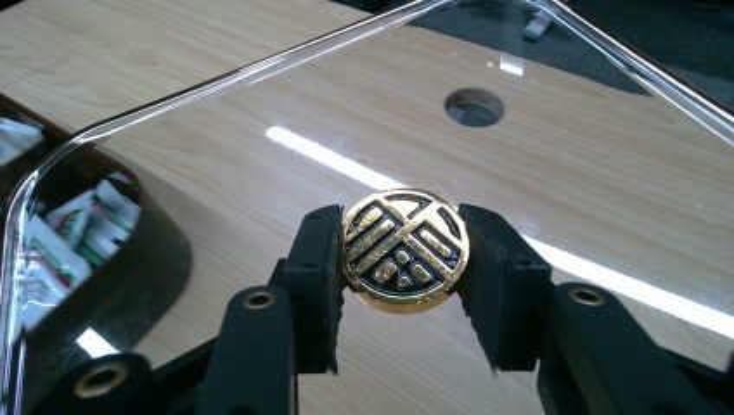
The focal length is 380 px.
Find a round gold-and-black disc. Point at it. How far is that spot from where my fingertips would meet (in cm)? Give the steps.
Where the fingertips would meet: at (396, 236), depth ~ 11.2 cm
Round gold-and-black disc: at (404, 234), depth ~ 9.4 cm
Ahead = object depth - fingertip depth = 9.4 - 11.2 = -1.8 cm
Right of the fingertips ~ 0.1 cm
Down from the fingertips ~ -0.2 cm
Total distance = sqrt(ahead**2 + right**2 + down**2) = sqrt((-1.8)**2 + 0.1**2 + (-0.2)**2) = 1.8 cm
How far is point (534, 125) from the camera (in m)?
0.304
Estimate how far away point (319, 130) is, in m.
0.311
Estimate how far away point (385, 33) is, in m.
0.388
